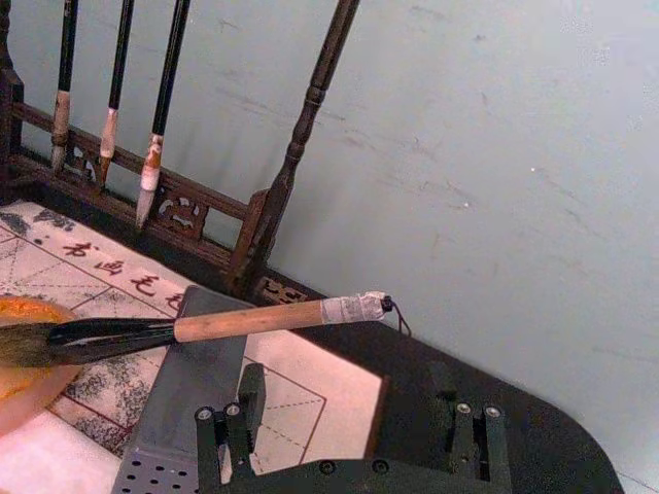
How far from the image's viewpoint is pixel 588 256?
369 mm

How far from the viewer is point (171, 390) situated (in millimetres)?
205

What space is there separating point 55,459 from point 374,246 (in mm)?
309

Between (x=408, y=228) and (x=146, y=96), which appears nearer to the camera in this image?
(x=408, y=228)

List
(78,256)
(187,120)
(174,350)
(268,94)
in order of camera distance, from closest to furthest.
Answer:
(174,350), (78,256), (268,94), (187,120)

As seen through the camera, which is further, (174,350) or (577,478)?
(577,478)

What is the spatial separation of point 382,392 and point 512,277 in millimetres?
172

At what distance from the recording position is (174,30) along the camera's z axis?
26.8 cm

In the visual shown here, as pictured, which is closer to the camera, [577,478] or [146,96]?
[577,478]

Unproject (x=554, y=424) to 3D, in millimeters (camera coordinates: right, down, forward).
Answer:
(220, 172, 388)

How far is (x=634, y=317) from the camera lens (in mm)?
376

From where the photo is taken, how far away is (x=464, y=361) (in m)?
0.442

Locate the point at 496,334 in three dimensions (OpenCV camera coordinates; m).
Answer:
(0.177, 0.092, 0.422)

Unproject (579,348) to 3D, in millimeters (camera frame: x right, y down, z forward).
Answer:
(252, 101, 402)

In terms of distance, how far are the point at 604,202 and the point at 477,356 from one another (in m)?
0.196

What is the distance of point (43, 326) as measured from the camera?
22.9cm

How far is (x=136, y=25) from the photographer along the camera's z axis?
41.4 centimetres

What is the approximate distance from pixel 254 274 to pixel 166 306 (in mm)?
85

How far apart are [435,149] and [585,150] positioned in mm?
124

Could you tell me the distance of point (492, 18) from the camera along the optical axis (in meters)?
0.325

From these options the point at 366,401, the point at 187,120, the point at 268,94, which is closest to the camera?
the point at 366,401

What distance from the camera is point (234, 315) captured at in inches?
8.47

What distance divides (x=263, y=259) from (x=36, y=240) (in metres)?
0.212
